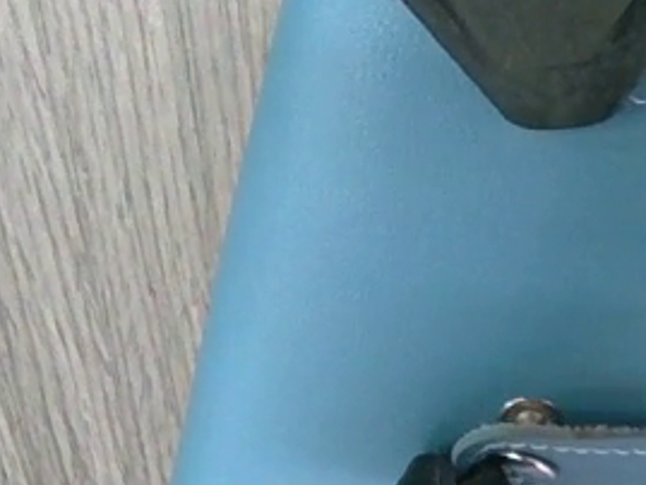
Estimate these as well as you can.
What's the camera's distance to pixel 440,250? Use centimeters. 12.6 cm
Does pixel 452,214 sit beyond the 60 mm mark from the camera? yes
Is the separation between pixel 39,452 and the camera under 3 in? no
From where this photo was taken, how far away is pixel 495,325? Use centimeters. 12.9 cm
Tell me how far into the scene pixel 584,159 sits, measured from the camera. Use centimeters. 11.5 cm
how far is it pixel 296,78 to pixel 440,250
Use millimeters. 26 mm
